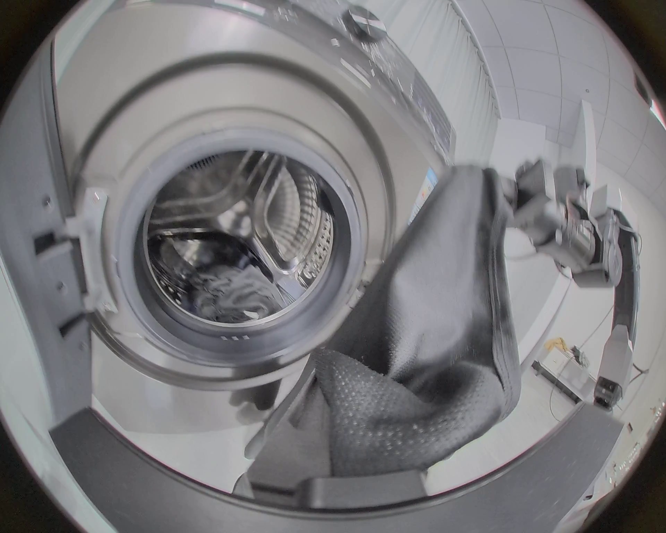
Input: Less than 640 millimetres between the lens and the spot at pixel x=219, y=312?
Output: yes
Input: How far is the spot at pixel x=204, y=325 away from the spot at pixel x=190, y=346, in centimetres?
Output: 6.2 centimetres
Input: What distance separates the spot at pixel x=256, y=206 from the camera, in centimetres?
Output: 42.4 centimetres
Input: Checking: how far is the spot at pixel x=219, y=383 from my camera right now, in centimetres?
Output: 24.3 centimetres
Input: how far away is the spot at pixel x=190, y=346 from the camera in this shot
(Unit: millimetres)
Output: 197 millimetres
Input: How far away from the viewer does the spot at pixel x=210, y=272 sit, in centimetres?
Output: 34.2 centimetres
